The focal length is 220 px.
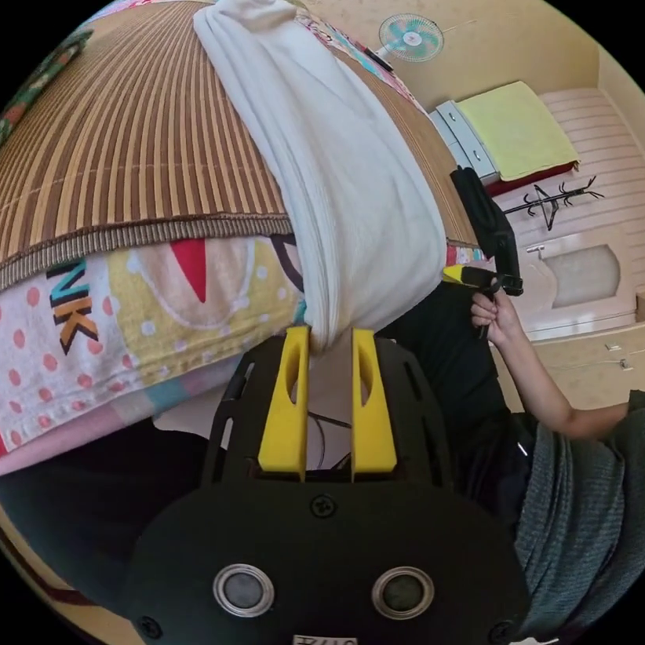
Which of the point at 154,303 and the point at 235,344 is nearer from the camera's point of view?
the point at 154,303

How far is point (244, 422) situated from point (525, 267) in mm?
2841

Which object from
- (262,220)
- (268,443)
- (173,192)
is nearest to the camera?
(268,443)

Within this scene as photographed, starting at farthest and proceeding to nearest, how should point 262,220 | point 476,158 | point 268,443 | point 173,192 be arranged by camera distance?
point 476,158 → point 262,220 → point 173,192 → point 268,443

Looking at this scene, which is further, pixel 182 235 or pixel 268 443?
pixel 182 235

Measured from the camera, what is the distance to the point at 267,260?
168mm

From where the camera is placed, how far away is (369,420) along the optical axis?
0.242 ft

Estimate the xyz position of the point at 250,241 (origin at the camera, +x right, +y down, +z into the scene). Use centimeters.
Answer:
(-5.4, -6.1, 15.5)

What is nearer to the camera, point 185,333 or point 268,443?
point 268,443

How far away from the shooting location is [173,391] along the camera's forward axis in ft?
0.530

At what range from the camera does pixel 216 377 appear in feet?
0.639

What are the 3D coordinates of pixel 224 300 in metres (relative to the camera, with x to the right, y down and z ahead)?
(-0.072, -0.017, 0.153)

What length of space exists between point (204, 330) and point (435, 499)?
0.164 m

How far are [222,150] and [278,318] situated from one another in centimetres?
15.5

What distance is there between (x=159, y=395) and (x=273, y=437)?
0.149m

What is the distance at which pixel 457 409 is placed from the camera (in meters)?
0.435

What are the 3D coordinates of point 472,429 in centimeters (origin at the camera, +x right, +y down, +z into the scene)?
(32.9, 23.2, 38.0)

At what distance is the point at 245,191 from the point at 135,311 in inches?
4.61

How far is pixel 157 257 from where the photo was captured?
0.375 feet

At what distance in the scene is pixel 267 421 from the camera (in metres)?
0.073

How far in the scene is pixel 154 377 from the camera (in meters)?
0.135

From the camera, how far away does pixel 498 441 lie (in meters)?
0.295

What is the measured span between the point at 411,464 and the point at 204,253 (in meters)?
0.161
